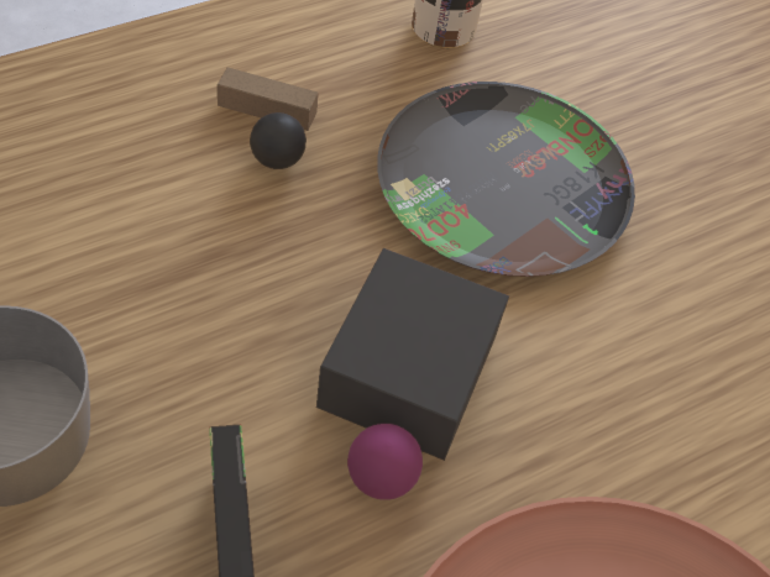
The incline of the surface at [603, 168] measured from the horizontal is 21°.
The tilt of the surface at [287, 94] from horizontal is 0°.
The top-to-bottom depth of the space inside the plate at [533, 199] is 0.011 m.
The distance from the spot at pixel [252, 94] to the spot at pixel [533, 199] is 0.217 m.
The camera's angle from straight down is 36°.
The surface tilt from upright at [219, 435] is 90°.
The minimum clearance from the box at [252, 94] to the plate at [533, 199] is 0.055 m.
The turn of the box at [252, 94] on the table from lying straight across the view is 16°.
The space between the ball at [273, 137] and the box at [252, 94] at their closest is 0.015 m.
